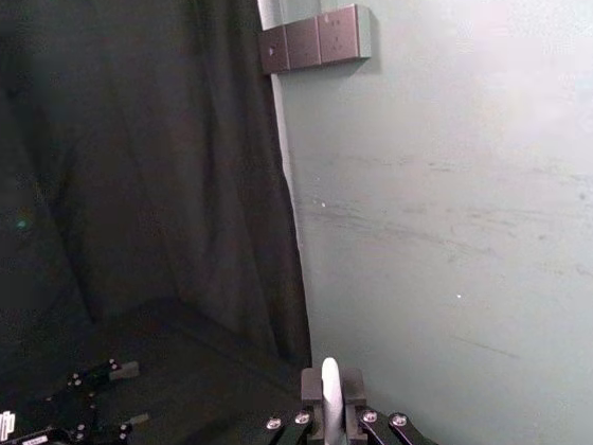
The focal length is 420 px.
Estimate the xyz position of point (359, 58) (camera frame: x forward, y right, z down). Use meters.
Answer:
(0.750, 0.114, -0.295)

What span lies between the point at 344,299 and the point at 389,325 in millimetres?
126

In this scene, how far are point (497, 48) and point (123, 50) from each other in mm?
674

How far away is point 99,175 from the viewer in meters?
0.852

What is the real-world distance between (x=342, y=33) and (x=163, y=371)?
2.197 ft

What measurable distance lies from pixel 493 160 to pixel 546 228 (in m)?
0.131

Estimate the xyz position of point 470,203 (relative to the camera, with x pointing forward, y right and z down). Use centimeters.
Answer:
(70.4, 29.7, -3.1)

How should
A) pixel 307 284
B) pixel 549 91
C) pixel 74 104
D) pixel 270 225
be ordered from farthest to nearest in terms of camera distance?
pixel 307 284 > pixel 270 225 > pixel 74 104 > pixel 549 91

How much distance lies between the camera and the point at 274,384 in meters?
0.646

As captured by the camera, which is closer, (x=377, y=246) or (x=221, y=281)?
(x=377, y=246)

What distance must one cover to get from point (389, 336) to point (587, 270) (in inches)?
16.89

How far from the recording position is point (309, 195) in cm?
97.5

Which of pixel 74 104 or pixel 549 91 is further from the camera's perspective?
pixel 74 104

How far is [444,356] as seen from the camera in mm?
830

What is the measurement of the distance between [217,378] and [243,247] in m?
0.391

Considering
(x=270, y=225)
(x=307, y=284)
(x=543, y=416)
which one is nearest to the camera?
(x=543, y=416)

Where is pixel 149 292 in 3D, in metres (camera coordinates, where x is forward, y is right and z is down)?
(0.971, -0.340, 0.164)

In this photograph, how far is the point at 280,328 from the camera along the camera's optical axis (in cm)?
107.8

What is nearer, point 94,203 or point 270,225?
point 94,203

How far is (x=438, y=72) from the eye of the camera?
679mm

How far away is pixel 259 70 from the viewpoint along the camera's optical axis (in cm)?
91.4

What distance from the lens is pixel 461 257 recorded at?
745mm

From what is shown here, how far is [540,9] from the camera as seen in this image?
0.555 m
